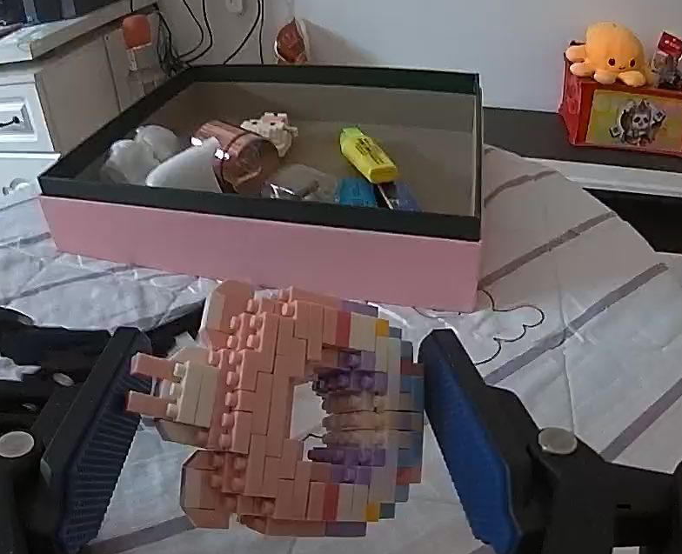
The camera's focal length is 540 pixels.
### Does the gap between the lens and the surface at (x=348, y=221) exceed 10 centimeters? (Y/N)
Y.

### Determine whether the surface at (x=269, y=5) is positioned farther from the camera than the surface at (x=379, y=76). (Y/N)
Y.

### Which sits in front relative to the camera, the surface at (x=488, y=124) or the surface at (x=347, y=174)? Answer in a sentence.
Of the surface at (x=488, y=124) and the surface at (x=347, y=174), the one in front from the camera's view is the surface at (x=347, y=174).

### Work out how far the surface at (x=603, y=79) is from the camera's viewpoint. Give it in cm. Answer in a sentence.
The surface at (x=603, y=79) appears at a camera distance of 101.2 centimeters.

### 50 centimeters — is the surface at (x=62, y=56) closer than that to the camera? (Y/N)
N.

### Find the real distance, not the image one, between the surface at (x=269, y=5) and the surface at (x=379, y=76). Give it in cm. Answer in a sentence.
The actual distance between the surface at (x=269, y=5) and the surface at (x=379, y=76) is close to 99.4 centimeters.

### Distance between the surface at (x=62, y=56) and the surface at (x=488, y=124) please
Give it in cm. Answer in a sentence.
The actual distance between the surface at (x=62, y=56) and the surface at (x=488, y=124) is close to 100.5 centimeters.

